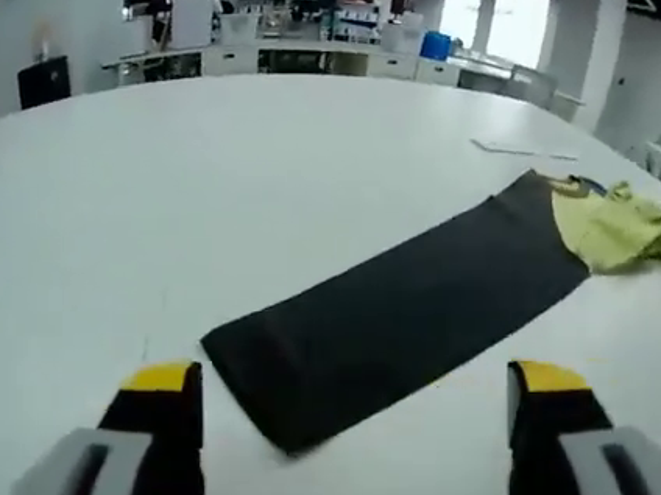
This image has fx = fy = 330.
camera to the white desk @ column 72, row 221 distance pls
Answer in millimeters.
About 263 millimeters.
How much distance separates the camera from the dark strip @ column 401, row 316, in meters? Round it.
About 0.21 meters.
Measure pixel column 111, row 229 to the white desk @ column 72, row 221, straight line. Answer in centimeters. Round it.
About 6 centimeters.
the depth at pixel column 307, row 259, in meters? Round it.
About 0.25 meters.
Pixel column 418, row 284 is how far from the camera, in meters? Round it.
About 0.23 meters.
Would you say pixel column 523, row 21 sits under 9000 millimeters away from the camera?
Yes.
